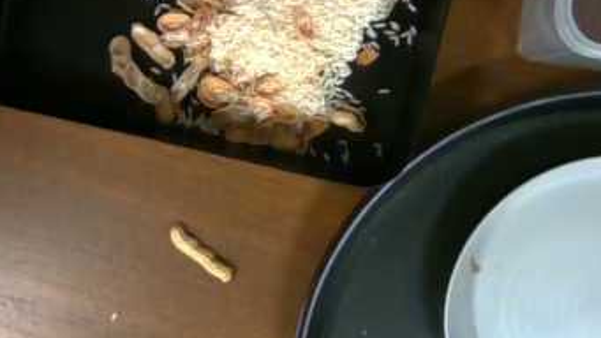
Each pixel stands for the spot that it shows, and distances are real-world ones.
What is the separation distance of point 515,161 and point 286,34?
15.4cm

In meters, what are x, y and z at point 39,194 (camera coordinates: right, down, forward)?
(-0.169, 0.017, 0.369)

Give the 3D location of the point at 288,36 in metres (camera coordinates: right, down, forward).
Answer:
(-0.007, -0.077, 0.345)

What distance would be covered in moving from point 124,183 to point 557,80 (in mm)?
270

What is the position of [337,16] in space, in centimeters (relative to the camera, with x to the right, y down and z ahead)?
(2.1, -8.8, 34.4)

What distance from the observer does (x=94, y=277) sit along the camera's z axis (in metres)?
0.368

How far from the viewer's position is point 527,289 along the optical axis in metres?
0.339

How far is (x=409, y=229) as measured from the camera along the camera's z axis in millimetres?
345

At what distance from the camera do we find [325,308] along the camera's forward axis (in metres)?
0.344

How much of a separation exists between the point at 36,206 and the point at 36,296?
6.0 centimetres

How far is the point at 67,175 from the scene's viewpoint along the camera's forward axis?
0.366 metres

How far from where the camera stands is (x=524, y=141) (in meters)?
0.338

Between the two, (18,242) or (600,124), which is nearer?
(600,124)

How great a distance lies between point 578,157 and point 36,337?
14.28 inches

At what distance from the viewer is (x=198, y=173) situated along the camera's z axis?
35.9 cm

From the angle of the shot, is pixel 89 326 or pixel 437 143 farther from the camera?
pixel 89 326

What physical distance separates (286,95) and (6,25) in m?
0.182

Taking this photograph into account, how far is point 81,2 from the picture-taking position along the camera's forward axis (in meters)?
0.359

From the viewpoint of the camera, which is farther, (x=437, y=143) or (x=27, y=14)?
(x=27, y=14)

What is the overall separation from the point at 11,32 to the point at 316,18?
191mm

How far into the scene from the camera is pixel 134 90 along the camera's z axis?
358 mm
